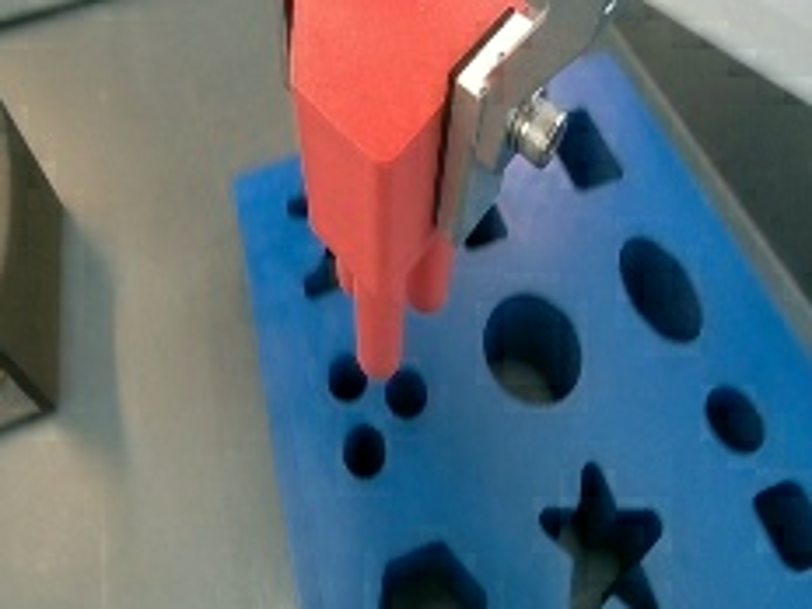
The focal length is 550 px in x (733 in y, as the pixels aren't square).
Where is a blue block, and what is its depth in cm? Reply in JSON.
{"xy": [663, 446], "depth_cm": 22.0}
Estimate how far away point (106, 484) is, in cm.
27.8
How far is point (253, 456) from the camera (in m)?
0.28
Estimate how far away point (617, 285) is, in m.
0.26
